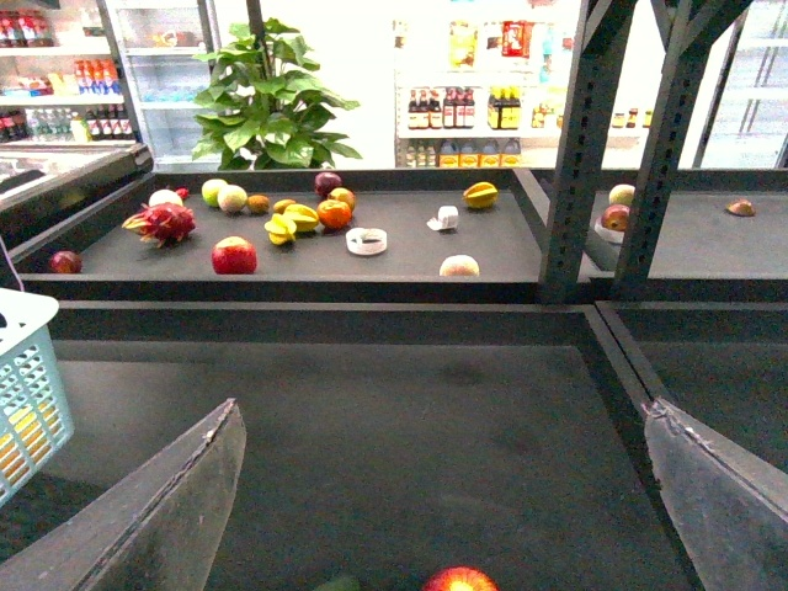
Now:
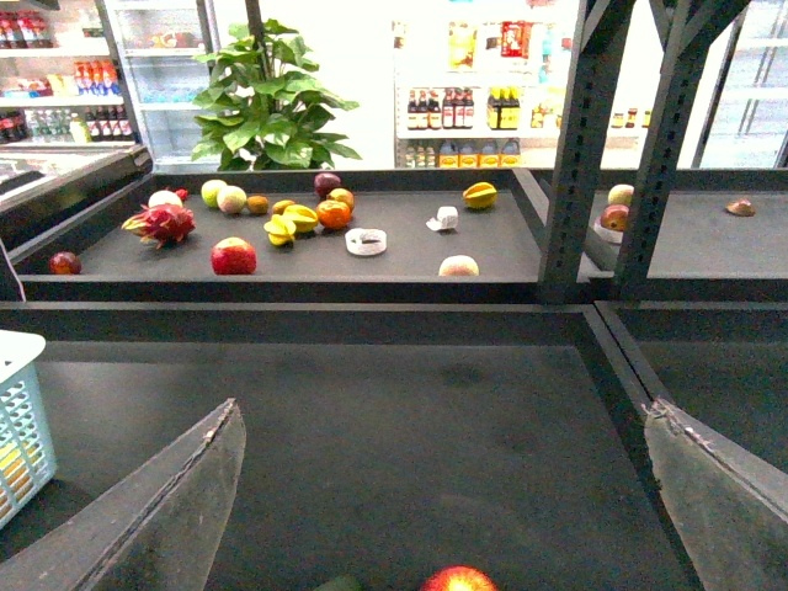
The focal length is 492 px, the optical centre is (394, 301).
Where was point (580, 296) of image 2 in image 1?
[581, 296]
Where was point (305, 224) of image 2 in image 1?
[306, 224]
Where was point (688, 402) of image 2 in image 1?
[688, 401]
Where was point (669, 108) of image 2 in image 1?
[670, 109]
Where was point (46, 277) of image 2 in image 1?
[46, 276]
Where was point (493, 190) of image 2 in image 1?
[493, 189]
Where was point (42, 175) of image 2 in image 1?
[43, 174]
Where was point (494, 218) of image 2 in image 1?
[495, 218]
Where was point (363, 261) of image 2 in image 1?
[364, 261]
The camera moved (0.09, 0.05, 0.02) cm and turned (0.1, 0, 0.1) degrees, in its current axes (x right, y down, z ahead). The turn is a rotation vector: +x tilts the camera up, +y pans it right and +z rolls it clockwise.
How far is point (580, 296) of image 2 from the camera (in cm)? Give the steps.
In image 1: (581, 296)
Lens distortion: small
Corrected for the turn = (581, 296) rotated by (-0.1, 0, -0.1) degrees = (581, 297)
Shift in x = 581 - 580 = 1 px, too small to triangulate
Depth ≈ 94.5 cm
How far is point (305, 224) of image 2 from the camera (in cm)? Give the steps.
In image 1: (306, 224)
Lens distortion: small
Corrected for the turn = (306, 224) rotated by (-0.1, 0, -0.1) degrees = (306, 225)
Shift in x = 306 - 305 = 1 px, too small to triangulate
Depth ≈ 137.5 cm
